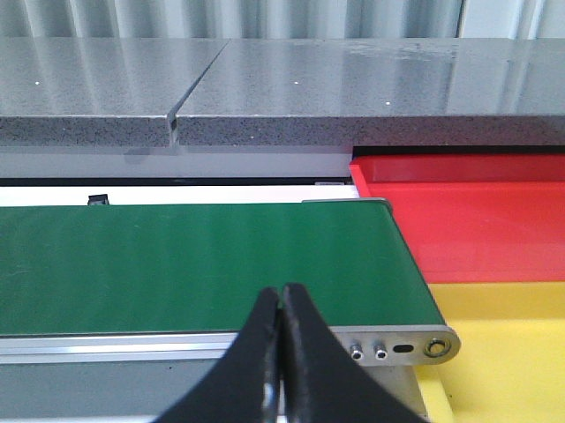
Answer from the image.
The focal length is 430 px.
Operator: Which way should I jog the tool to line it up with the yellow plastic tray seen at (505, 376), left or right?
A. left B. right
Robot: B
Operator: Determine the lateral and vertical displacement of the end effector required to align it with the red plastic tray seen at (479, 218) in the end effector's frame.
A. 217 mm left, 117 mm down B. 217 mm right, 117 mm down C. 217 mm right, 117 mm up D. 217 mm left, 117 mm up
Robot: B
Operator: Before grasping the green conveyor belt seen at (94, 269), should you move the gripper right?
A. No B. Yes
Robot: A
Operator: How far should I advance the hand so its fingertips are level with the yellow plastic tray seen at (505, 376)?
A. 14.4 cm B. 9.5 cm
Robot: A
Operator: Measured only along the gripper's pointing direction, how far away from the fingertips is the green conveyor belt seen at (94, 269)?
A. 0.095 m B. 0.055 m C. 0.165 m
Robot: C
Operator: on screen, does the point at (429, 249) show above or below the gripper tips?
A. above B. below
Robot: A
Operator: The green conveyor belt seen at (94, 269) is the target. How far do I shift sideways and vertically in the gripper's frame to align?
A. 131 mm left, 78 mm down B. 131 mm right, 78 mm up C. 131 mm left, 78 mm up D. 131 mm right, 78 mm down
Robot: A
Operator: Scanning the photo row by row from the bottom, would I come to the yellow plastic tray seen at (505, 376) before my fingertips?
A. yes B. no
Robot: A
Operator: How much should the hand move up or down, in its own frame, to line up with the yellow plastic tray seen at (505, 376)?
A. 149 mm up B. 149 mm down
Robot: B
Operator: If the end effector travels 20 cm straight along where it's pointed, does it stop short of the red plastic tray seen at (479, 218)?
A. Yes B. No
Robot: A
